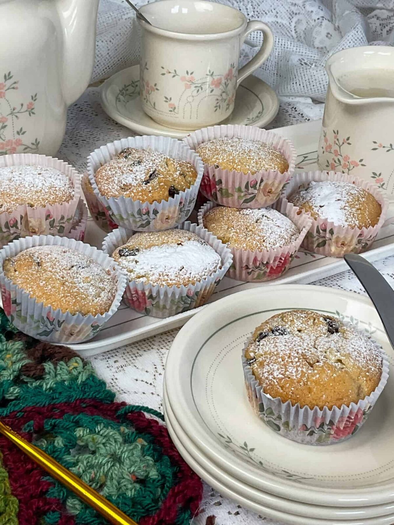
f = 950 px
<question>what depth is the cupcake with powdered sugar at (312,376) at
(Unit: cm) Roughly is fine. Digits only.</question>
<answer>47</answer>
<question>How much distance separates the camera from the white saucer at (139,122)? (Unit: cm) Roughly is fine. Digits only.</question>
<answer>72</answer>
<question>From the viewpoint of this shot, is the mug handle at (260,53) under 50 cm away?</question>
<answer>no</answer>
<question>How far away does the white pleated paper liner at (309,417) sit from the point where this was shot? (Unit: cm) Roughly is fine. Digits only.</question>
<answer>46</answer>
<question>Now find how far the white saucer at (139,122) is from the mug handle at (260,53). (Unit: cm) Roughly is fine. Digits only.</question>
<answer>11</answer>
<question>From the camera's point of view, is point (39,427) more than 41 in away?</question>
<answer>no</answer>
